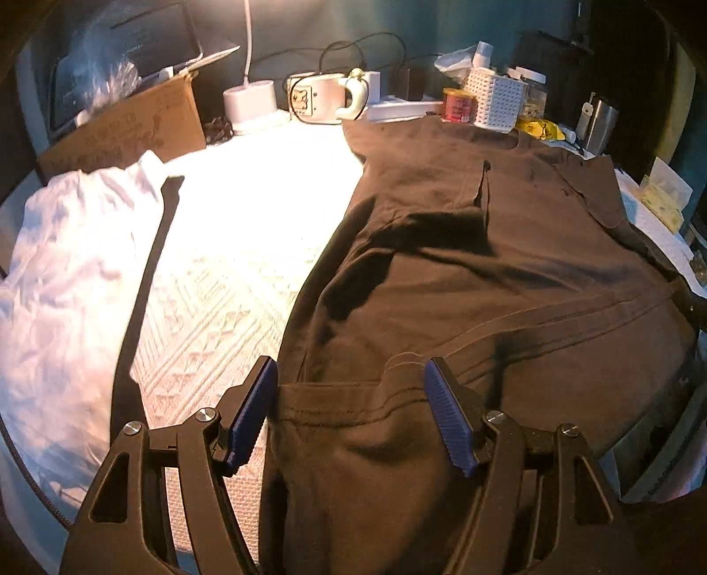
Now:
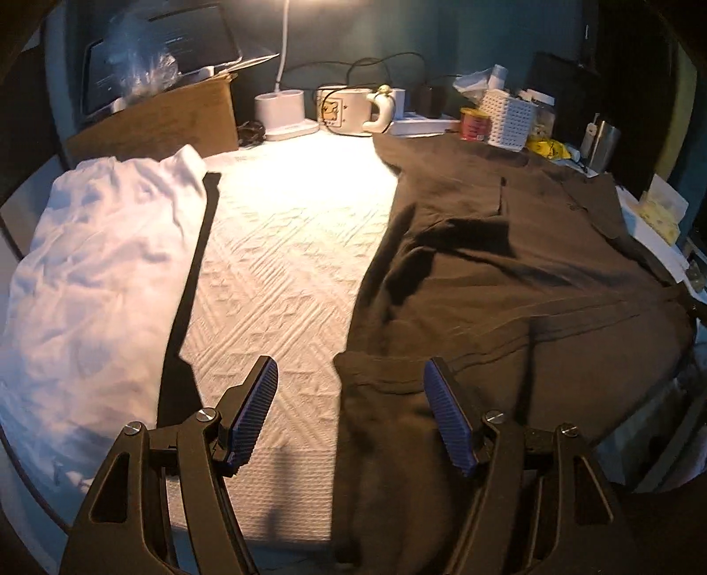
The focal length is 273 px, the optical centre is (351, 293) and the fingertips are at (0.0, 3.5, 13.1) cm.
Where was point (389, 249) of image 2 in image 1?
[336, 253]
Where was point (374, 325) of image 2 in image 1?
[308, 346]
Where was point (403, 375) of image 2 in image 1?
[338, 405]
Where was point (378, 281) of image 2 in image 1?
[318, 292]
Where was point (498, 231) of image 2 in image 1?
[473, 225]
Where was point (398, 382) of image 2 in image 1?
[331, 413]
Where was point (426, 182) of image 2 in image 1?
[395, 171]
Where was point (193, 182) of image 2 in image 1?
[152, 190]
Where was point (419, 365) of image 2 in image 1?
[355, 395]
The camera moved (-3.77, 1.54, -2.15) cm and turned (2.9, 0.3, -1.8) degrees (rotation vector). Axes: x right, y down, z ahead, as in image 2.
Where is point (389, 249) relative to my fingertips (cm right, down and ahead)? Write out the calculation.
Same point in image 1: (336, 253)
Lens distortion: small
Corrected for the turn = (336, 253) rotated by (-2.9, -0.3, 1.8) degrees = (336, 267)
Shift in x = 336 - 389 = -53 px
Pixels from centre = 336 - 351 = -15 px
Depth = (focal length * move right - pixels from centre * move ahead) / shift = (273 * (-3.77) - (-15) * (-2.15)) / (-53) = (-1029.21 - 32.25) / (-53) = -1061.46 / (-53) = 20.0 cm
Right of the camera = (x - centre x) * depth / focal length = (389 - 351) * 20.0 / 273 = 2.8 cm
Down from the camera = (y - centre y) * depth / focal length = (249 - 293) * 20.0 / 273 = -3.2 cm
Offset = (right, down, depth) - fingertips = (2.8, -3.2, 20.0) - (0.0, 3.5, 13.1) = (2.8, -6.7, 6.9) cm
Would the fingertips close on that exact spot? no
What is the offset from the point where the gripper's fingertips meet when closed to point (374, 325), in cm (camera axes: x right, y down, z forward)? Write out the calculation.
Same point in image 1: (308, 346)
Lens distortion: small
Corrected for the turn = (308, 346) rotated by (-2.9, -0.3, 1.8) degrees = (304, 359)
Shift in x = 304 - 374 = -70 px
Pixels from centre = 304 - 351 = -47 px
Depth = (focal length * move right - pixels from centre * move ahead) / shift = (273 * (-3.77) - (-47) * (-2.15)) / (-70) = (-1029.21 - 101.05) / (-70) = -1130.26 / (-70) = 16.1 cm
Right of the camera = (x - centre x) * depth / focal length = (374 - 351) * 16.1 / 273 = 1.4 cm
Down from the camera = (y - centre y) * depth / focal length = (325 - 293) * 16.1 / 273 = 1.9 cm
Offset = (right, down, depth) - fingertips = (1.4, 1.9, 16.1) - (0.0, 3.5, 13.1) = (1.4, -1.6, 3.0) cm
Would the fingertips close on that exact spot? no
